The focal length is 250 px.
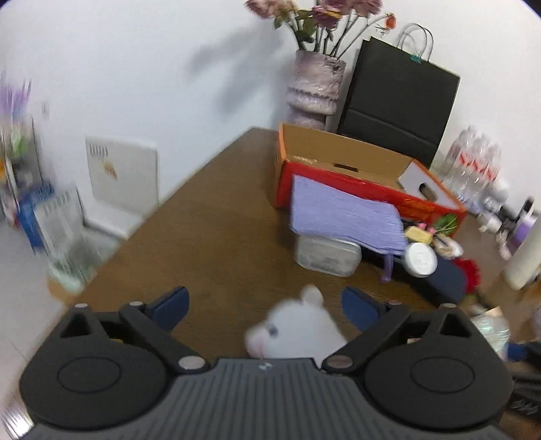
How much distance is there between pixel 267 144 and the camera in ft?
1.886

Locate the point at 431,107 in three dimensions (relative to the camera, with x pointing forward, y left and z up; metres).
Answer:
(0.470, -0.400, 0.289)

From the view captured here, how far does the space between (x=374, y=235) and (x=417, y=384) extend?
0.235m

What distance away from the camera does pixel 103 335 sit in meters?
0.065

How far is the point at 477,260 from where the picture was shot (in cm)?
35.7

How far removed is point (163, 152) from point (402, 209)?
812 millimetres

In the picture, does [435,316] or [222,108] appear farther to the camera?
[222,108]

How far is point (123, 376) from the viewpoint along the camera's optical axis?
1.84 inches

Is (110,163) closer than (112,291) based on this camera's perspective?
No

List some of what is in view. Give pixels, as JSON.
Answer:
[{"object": "yellow-and-white plush toy", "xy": [298, 330]}]

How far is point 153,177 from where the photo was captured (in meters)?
0.905

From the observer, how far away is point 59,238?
98.5 cm

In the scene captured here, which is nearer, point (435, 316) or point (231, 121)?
point (435, 316)

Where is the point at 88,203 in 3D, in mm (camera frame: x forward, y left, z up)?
(1098, 951, 119)

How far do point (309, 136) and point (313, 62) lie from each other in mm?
187

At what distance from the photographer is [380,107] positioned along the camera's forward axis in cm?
51.7

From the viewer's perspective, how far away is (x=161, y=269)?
22.4 cm

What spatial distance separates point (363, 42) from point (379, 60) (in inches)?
2.83
